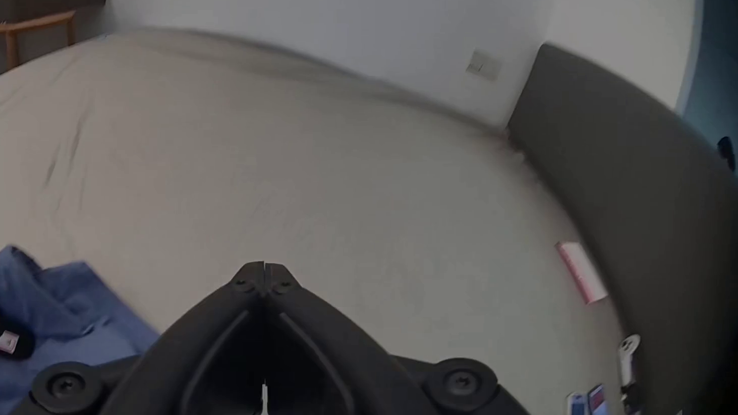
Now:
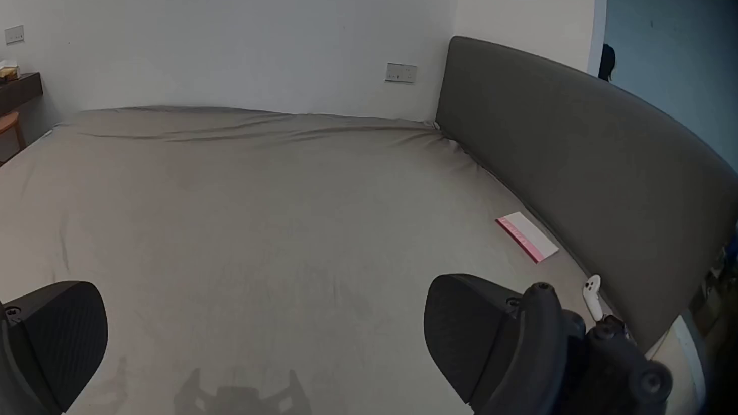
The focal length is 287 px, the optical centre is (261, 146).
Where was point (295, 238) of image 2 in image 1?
[352, 193]
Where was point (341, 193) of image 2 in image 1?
[408, 163]
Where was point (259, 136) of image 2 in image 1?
[325, 85]
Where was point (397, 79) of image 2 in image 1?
[479, 70]
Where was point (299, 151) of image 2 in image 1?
[367, 110]
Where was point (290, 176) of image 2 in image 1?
[354, 130]
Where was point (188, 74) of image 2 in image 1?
[262, 9]
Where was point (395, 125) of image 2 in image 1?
[466, 118]
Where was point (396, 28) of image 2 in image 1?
[489, 17]
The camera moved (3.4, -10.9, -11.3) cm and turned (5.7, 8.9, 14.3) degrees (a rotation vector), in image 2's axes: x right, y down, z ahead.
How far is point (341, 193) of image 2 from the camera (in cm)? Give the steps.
Match in image 1: (408, 163)
Lens distortion: too large to triangulate
Estimated depth: about 82.8 cm
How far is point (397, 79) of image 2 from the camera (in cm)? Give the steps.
Match in image 1: (479, 70)
Lens distortion: too large to triangulate
Estimated depth: about 136.2 cm
